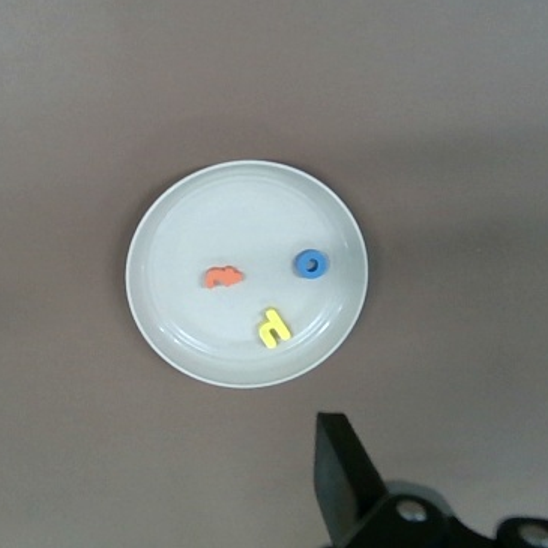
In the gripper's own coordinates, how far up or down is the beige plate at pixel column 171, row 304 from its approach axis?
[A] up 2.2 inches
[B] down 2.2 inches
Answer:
B
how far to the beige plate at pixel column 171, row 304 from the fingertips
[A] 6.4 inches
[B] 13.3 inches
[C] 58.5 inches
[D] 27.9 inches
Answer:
B
